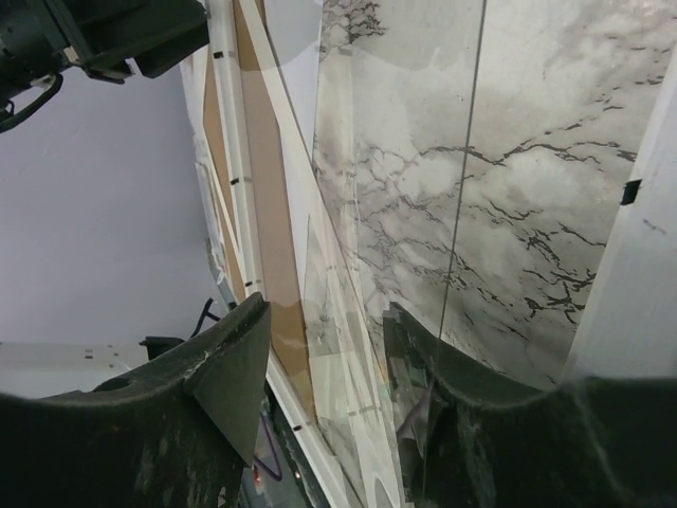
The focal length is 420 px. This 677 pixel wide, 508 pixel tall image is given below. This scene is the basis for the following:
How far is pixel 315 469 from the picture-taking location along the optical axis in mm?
355

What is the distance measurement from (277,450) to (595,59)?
0.574m

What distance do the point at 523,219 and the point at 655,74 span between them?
0.143 ft

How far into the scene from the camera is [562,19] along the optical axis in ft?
0.293

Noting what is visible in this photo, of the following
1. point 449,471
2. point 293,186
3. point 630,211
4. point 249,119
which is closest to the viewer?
point 449,471

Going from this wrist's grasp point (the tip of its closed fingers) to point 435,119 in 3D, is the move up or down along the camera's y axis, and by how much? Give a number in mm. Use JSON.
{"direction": "up", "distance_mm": 64}

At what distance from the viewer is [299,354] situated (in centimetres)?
35.3

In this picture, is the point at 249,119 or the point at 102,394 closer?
the point at 102,394

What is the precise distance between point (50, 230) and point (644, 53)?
31.69 inches

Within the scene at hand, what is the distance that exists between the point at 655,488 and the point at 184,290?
2.889 ft

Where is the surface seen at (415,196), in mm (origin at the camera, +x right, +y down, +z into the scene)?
(27, -22, 153)

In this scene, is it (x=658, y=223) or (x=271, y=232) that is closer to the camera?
(x=658, y=223)

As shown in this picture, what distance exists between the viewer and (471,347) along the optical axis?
0.144 meters

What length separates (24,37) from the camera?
0.282 meters

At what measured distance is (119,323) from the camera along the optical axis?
2.656 ft

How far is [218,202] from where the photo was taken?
53.8cm

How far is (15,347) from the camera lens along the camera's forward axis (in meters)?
0.452

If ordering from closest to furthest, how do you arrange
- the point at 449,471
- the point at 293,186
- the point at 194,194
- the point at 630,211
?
the point at 449,471, the point at 630,211, the point at 293,186, the point at 194,194

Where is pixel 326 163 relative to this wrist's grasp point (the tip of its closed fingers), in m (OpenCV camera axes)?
(-0.002, -0.068, 0.067)

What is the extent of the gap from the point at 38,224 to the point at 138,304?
8.84 inches

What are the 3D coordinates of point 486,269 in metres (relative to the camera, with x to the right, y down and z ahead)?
(0.045, 0.004, 0.129)

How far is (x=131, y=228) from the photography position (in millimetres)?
731

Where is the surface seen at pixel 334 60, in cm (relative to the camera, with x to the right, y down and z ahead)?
(-0.3, -8.7, 18.3)

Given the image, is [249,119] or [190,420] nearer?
[190,420]

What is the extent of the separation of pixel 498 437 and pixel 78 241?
806 mm

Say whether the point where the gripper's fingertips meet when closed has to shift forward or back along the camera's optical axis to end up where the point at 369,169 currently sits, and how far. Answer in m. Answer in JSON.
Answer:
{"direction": "forward", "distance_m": 0.029}

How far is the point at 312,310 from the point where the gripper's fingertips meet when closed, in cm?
14.9
